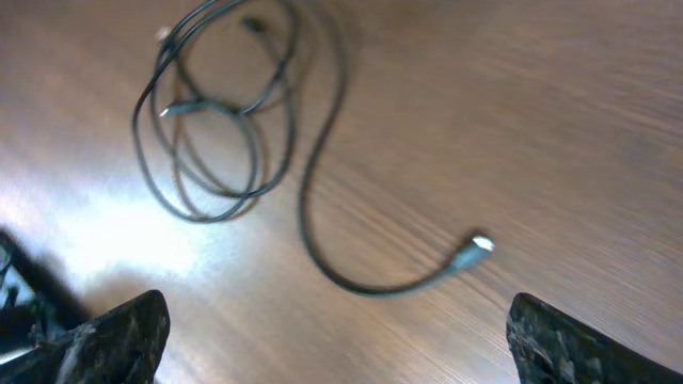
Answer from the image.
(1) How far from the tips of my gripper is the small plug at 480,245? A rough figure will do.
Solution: around 22 cm
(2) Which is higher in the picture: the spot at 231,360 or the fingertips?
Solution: the fingertips
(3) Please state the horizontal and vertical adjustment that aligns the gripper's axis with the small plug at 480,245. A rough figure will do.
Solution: right by 12 cm / down by 9 cm
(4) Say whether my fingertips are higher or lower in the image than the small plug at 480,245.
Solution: lower
